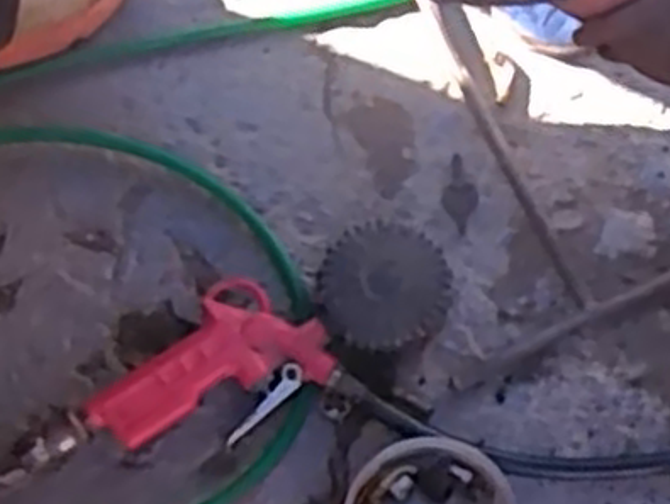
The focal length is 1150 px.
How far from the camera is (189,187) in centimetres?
65.2

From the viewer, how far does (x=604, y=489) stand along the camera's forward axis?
596mm

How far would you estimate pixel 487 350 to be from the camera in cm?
62.1

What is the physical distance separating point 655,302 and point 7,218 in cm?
36.2

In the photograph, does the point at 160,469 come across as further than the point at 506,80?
No

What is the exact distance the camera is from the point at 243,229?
64.6 cm

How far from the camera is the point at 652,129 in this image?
26.18 inches

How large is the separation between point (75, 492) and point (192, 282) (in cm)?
12.7

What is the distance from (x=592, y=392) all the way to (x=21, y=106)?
0.359m

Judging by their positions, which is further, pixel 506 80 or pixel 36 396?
pixel 506 80

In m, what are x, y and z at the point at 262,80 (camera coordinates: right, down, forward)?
(-0.043, -0.101, 0.675)

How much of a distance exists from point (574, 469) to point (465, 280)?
117 mm

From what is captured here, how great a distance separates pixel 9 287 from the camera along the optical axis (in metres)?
0.635

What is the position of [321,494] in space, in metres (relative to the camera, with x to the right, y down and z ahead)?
(-0.007, 0.126, 0.596)

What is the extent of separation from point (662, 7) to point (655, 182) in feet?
0.949

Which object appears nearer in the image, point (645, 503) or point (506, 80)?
point (645, 503)

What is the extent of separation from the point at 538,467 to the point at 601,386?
5.8 cm

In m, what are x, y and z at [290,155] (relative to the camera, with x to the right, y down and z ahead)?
(-0.025, -0.055, 0.659)

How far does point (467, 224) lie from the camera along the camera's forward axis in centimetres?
64.8

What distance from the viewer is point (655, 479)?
1.956ft

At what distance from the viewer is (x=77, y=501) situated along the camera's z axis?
23.56 inches
